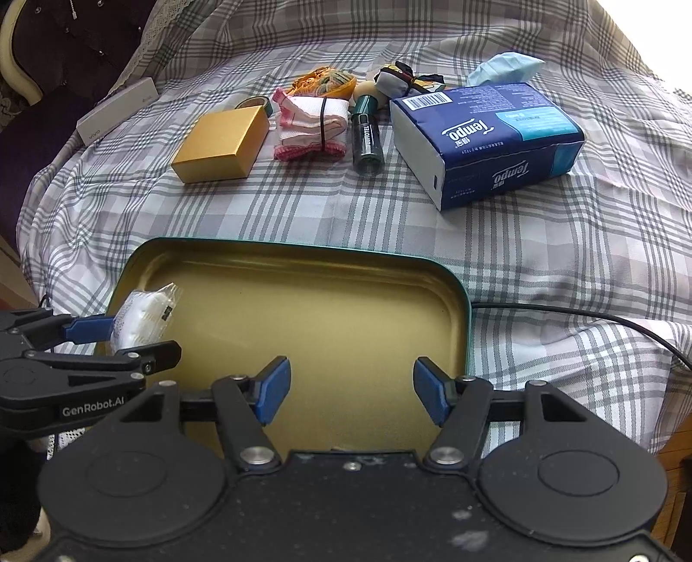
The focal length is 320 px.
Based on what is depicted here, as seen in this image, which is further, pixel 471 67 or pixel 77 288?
pixel 471 67

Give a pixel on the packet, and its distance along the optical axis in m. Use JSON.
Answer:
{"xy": [139, 316], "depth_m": 0.174}

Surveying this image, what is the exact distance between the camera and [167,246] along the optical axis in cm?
27.7

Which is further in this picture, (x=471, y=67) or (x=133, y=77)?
(x=133, y=77)

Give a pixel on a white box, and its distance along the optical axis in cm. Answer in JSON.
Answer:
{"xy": [117, 113], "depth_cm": 44.5}

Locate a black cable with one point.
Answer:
(585, 313)

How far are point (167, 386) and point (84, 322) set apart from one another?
163 millimetres

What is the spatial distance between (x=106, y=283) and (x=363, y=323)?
12.17 inches

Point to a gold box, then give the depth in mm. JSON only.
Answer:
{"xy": [221, 145], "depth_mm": 290}

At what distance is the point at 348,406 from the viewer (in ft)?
0.711

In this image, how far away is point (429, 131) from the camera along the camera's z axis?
22.6cm

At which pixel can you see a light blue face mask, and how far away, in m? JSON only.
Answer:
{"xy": [506, 67], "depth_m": 0.261}

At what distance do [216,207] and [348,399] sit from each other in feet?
0.734

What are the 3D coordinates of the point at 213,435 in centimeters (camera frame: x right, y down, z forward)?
(-10.0, 10.6, 19.4)

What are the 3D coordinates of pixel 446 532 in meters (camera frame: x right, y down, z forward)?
(0.014, 0.038, 0.037)

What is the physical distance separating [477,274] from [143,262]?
12.32 inches

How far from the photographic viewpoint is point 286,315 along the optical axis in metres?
0.250

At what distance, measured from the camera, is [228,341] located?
0.246 m

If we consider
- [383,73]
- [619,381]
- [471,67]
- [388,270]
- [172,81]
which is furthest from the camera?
[172,81]

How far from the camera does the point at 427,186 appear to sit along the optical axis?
0.866 ft

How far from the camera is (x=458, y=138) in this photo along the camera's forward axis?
218 millimetres

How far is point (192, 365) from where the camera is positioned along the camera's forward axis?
0.785 feet

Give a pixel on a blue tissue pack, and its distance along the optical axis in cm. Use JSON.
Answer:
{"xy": [489, 138], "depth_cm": 21.6}
